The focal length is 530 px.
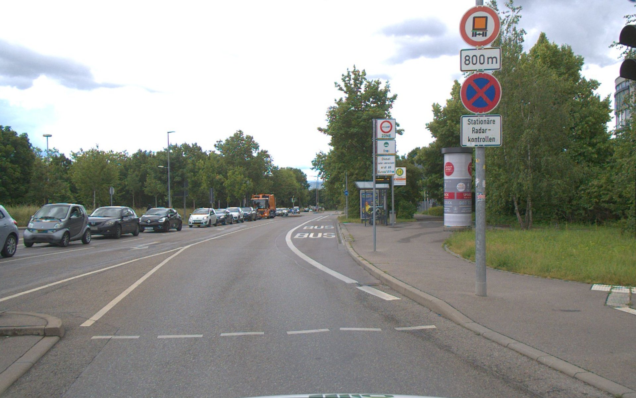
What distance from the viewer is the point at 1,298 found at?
8891mm

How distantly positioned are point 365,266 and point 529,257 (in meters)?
3.82

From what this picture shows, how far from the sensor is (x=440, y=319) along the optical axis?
7197 millimetres

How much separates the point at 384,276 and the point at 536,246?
6630 mm

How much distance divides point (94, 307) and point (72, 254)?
31.1ft

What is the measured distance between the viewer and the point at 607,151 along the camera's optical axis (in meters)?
32.1

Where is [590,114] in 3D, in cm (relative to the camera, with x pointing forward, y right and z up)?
(3288, 1641, 477)

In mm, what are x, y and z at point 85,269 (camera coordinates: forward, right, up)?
(12807, -5685, -1671)

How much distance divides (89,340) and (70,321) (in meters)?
1.13

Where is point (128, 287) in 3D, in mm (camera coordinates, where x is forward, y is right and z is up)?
(10026, -3654, -1641)

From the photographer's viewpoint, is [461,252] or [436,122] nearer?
[461,252]

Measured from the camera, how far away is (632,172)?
54.6ft

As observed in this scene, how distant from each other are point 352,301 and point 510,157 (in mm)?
17176

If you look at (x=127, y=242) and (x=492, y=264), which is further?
(x=127, y=242)

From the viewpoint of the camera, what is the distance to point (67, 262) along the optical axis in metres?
14.8

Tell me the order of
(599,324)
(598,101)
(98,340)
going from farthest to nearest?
(598,101) > (599,324) > (98,340)

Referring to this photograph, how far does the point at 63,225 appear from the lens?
19.5m

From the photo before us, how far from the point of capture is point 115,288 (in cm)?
1001

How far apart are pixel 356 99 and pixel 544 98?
20.6 meters

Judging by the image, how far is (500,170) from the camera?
23.3 m

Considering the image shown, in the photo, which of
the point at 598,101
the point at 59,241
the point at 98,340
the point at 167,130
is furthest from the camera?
the point at 167,130

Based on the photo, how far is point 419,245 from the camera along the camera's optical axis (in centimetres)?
1883

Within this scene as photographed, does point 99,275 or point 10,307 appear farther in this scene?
point 99,275
